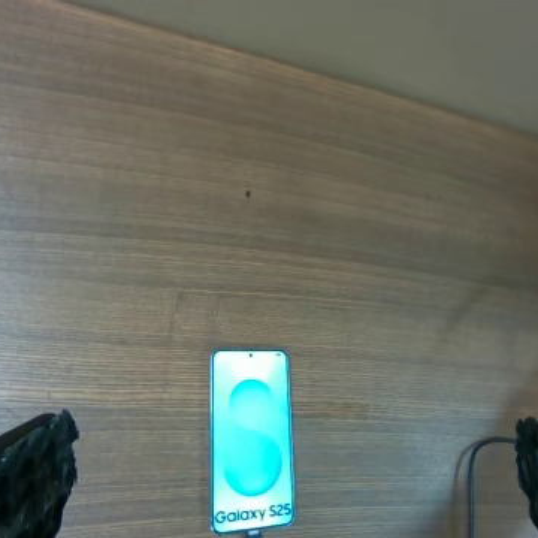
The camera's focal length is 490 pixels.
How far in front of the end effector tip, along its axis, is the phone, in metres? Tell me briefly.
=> The approach depth from the fingertips to the phone is about 0.239 m.
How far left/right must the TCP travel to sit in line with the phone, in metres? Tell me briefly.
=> Measured sideways from the fingers, the position of the phone is 0.044 m left.
